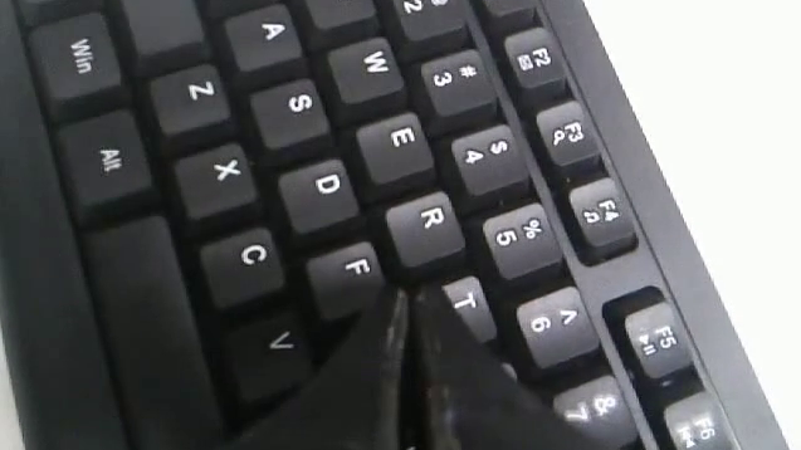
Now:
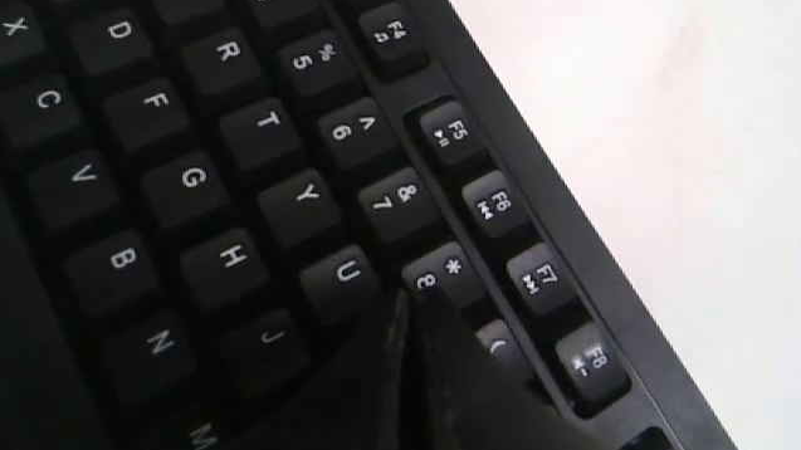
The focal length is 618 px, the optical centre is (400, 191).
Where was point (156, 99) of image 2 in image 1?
[357, 265]
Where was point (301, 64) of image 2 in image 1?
[504, 239]
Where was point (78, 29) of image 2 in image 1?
[287, 178]
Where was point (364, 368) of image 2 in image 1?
on the gripper
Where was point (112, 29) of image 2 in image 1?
[320, 181]
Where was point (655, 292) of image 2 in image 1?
out of view
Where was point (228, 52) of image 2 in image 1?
[431, 218]
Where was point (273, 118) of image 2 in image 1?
[471, 299]
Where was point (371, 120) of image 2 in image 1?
[573, 311]
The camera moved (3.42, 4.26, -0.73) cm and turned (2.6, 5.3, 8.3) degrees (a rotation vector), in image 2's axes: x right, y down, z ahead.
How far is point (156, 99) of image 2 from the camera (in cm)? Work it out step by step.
Match in image 1: (357, 265)
Lens distortion: small
With the camera's turn undone = (357, 265) rotated by (-2.6, -5.3, -8.3) degrees = (312, 304)
Parallax in y = 304 - 99 = 205 px
Pixels from centre = 304 - 191 = 113 px
Depth = (focal length · move down - pixels from centre · move ahead) / parallax = (618 · 4.26 - 113 · (-0.73)) / 205 = (2632.68 - (-82.49)) / 205 = 2715.17 / 205 = 13.2 cm
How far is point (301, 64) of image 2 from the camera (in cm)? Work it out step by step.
Match in image 1: (504, 239)
Lens distortion: small
With the camera's turn undone = (504, 239) rotated by (-2.6, -5.3, -8.3) degrees = (454, 255)
Parallax in y = 255 - 64 = 191 px
Pixels from centre = 255 - 191 = 64 px
Depth = (focal length · move down - pixels from centre · move ahead) / parallax = (618 · 4.26 - 64 · (-0.73)) / 191 = (2632.68 - (-46.72)) / 191 = 2679.4 / 191 = 14.0 cm
